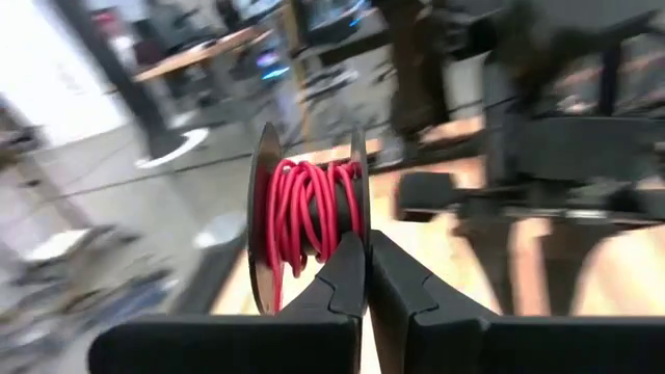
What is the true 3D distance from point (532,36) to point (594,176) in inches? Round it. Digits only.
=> 3
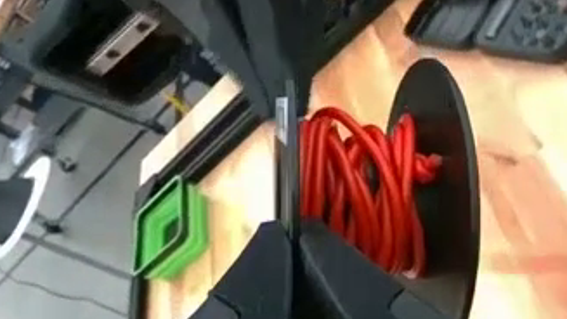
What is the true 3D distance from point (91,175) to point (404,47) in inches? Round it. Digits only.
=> 140
